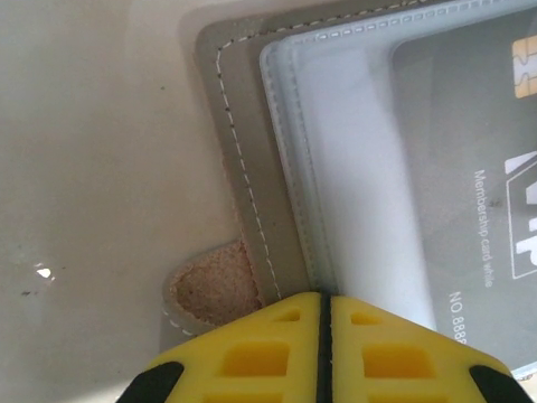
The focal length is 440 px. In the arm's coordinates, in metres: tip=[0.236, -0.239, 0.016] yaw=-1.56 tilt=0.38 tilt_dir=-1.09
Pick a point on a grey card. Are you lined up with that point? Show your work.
Grey card: pixel (499, 209)
Spot straight below the gripper: (320, 307)
Gap right in the image ≈ 0.037 m
Gap up in the image ≈ 0.022 m
Image right, in the arm's axes = (cos(yaw), sin(yaw)) = (cos(-1.56), sin(-1.56)) = (0.011, -1.000)
Image up, in the arm's axes = (-sin(yaw), cos(yaw)) = (1.000, 0.011)
Move = gap right × image right + gap up × image up = 0.037 × (0.011, -1.000) + 0.022 × (1.000, 0.011) = (0.022, -0.037) m
New position = tip + move = (0.236, -0.239) + (0.022, -0.037) = (0.258, -0.276) m
Length of the move = √(0.022² + (-0.037)²) = 0.043 m
Lined up (within 0.02 m)? 0.043 ≥ 0.02, so no
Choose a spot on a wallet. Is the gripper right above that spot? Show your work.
Wallet: pixel (241, 141)
Spot straight below the gripper: (320, 307)
Gap right in the image ≈ -0.016 m
Gap up in the image ≈ 0.039 m
Image right, in the arm's axes = (cos(yaw), sin(yaw)) = (cos(-1.56), sin(-1.56)) = (0.011, -1.000)
Image up, in the arm's axes = (-sin(yaw), cos(yaw)) = (1.000, 0.011)
Move = gap right × image right + gap up × image up = -0.016 × (0.011, -1.000) + 0.039 × (1.000, 0.011) = (0.039, 0.016) m
New position = tip + move = (0.236, -0.239) + (0.039, 0.016) = (0.275, -0.223) m
Length of the move = √(0.039² + 0.016²) = 0.042 m
Lined up (within 0.02 m)? 0.042 ≥ 0.02, so no
